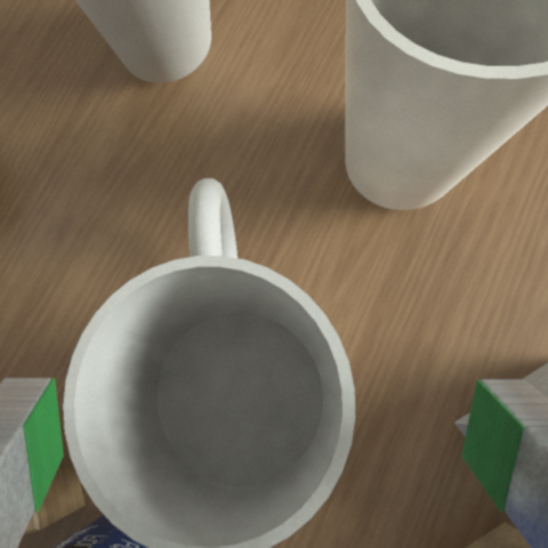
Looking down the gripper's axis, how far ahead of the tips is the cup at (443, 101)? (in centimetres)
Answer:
About 4.3 cm along the axis.
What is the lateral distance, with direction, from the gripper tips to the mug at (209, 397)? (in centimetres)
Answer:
Roughly 1.3 cm left for the mug at (209, 397).
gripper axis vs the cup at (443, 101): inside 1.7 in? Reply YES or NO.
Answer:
NO.
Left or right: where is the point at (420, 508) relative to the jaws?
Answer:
Looks like right.
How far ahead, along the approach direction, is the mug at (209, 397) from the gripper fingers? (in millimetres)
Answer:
It's 91 mm.
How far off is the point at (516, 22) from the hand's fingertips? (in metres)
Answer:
Around 0.151 m to the point at (516, 22).
